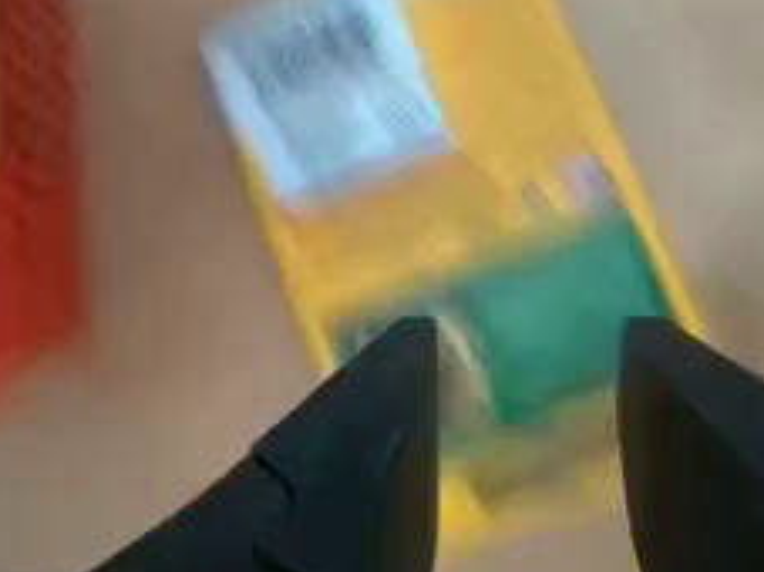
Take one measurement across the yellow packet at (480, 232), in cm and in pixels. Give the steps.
Actual span ≈ 7.1 cm
Edge pixels: (298, 313), (631, 167)
Span in pixels = √((631 − 298)² + (313 − 167)²) = 364 px
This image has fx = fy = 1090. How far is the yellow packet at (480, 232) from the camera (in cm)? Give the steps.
Depth = focal length × actual span ÷ span in pixels = 1090 × 7.1 ÷ 364 = 21.3 cm
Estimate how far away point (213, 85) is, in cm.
23.6
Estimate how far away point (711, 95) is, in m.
0.220
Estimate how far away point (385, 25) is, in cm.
22.2
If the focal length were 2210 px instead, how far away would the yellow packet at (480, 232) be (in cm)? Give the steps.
Depth = focal length × actual span ÷ span in pixels = 2210 × 7.1 ÷ 364 = 43.1 cm
